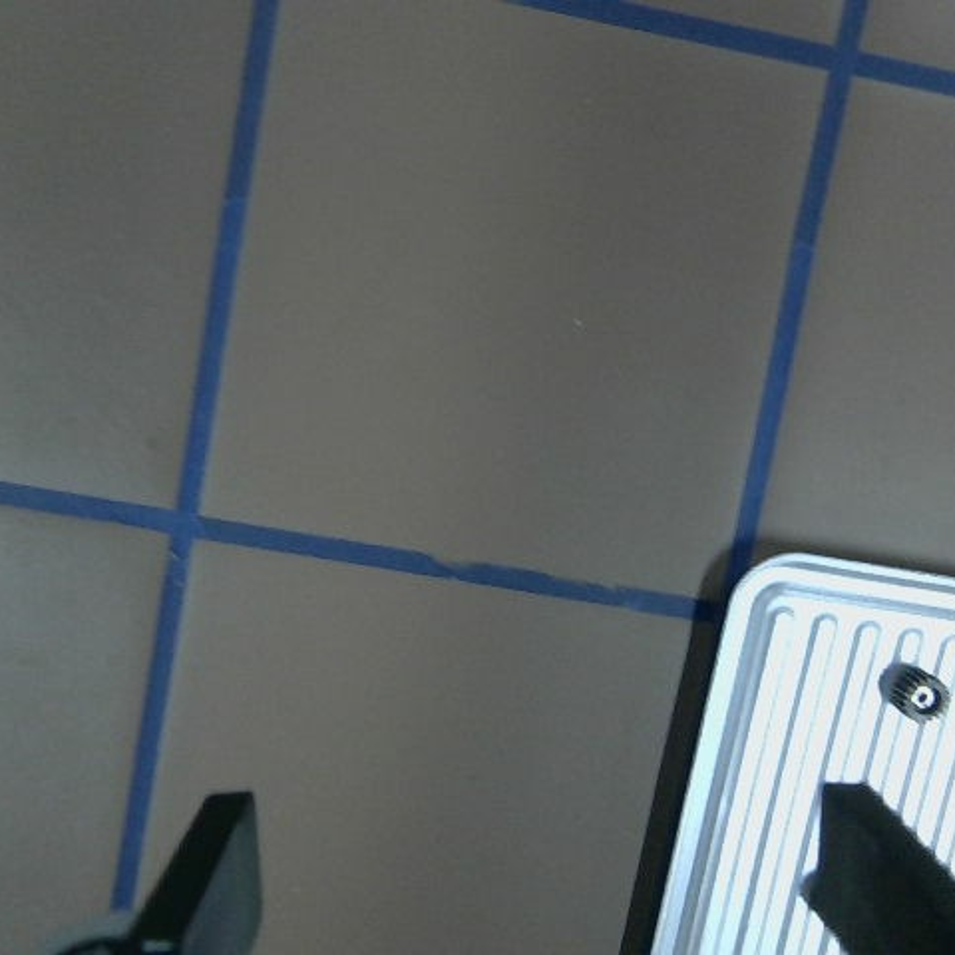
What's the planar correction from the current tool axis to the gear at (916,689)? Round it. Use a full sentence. The sideways and vertical offset from the gripper's axis to the gear at (916,689) is 19 centimetres to the right and 6 centimetres down.
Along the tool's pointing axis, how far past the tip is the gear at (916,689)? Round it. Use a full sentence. The axial distance from the jaws to the gear at (916,689) is 25 centimetres.
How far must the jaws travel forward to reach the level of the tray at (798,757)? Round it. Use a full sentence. In the pointing direction, the distance still to close between the jaws and the tray at (798,757) is 25 centimetres.
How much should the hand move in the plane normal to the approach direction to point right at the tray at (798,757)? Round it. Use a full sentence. Aligning the claw with the tray at (798,757) in the tool frame takes 14 centimetres to the right and 10 centimetres down.
